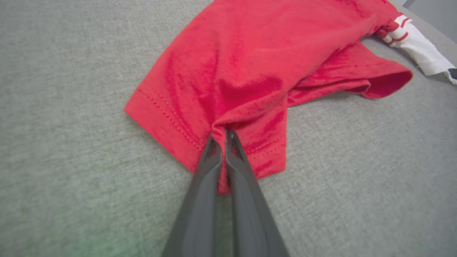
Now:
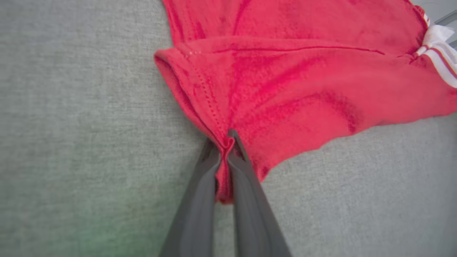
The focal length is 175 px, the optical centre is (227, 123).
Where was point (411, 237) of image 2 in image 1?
[413, 207]
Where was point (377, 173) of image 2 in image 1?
[325, 140]
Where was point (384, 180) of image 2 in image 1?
[339, 146]
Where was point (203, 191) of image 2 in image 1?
on the gripper
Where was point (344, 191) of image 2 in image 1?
[280, 175]
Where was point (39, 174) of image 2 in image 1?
out of view
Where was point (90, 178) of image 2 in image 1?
out of view
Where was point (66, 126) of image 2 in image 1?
out of view
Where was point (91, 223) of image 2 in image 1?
out of view
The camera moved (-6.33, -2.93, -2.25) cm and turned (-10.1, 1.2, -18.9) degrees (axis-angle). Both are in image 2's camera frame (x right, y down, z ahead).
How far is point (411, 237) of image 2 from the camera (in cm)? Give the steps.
Same point in image 1: (413, 207)
Lens distortion: too large to triangulate
Depth ≈ 13.9 cm
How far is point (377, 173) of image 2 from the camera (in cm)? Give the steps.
Same point in image 1: (325, 140)
Lens distortion: too large to triangulate
Depth ≈ 13.5 cm
